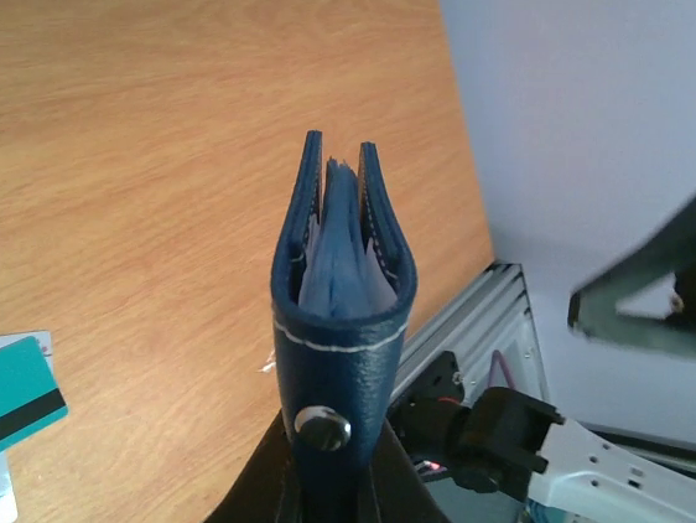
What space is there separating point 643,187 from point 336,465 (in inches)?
24.42

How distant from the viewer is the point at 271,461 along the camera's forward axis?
71mm

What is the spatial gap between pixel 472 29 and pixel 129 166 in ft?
1.573

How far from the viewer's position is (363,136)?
1.565ft

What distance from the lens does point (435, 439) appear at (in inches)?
18.27

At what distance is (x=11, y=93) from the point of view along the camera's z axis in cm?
26.5

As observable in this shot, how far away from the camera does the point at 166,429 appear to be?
1.089 feet

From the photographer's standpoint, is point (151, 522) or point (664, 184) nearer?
point (151, 522)

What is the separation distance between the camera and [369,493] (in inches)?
2.54

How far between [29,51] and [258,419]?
29.7 centimetres

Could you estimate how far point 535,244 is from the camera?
0.688 metres

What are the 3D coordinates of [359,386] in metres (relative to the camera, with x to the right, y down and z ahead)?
(0.001, 0.015, 0.060)

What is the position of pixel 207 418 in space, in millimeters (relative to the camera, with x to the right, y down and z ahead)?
(-105, 117, 355)

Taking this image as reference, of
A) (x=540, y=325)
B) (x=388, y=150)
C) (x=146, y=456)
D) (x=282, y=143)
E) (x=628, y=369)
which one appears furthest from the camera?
(x=540, y=325)

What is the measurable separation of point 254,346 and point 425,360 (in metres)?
0.230

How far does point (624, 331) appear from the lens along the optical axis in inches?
6.29

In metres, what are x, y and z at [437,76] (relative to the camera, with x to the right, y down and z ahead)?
(0.104, -0.215, 0.568)

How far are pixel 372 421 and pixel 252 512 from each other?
0.019 meters

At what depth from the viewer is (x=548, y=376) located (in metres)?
0.771

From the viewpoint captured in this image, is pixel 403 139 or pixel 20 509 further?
pixel 403 139

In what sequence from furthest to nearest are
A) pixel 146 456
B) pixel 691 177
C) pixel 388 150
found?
1. pixel 691 177
2. pixel 388 150
3. pixel 146 456

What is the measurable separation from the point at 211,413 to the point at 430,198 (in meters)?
0.336

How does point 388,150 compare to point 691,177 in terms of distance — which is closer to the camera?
point 388,150
